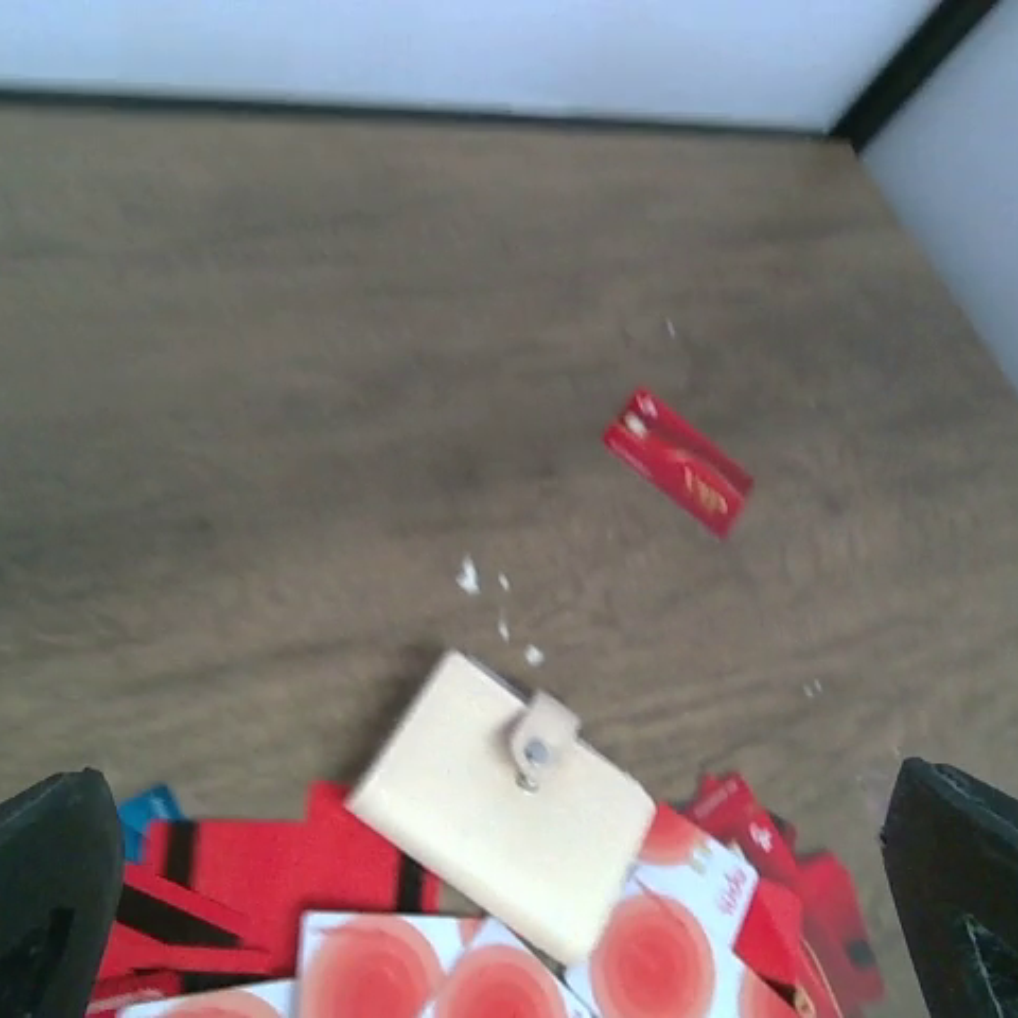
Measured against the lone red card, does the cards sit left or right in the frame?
left
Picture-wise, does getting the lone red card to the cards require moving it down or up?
down
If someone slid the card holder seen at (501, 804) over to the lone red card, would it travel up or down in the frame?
up
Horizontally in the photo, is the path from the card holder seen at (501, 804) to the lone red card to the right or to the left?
right
